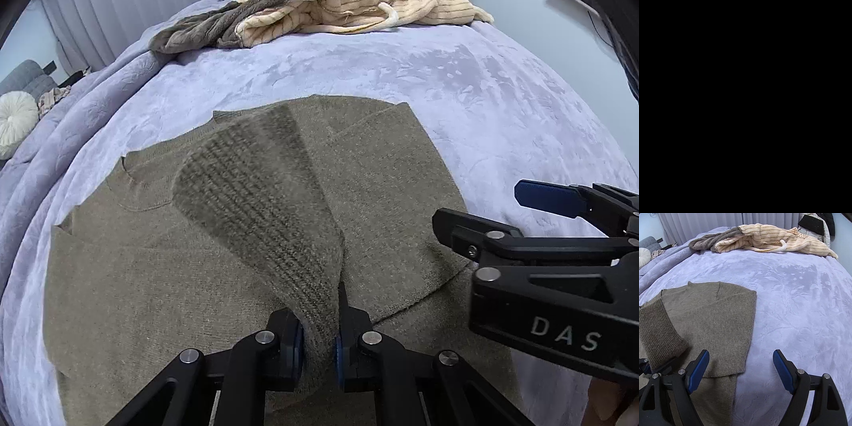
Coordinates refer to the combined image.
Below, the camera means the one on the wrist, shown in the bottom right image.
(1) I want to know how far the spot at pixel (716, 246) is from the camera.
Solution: ~32.2 cm
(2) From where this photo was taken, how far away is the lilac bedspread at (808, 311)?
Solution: ~17.3 cm
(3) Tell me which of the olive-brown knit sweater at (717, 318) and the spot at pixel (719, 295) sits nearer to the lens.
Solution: the olive-brown knit sweater at (717, 318)
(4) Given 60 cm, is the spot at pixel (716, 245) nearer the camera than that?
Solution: yep
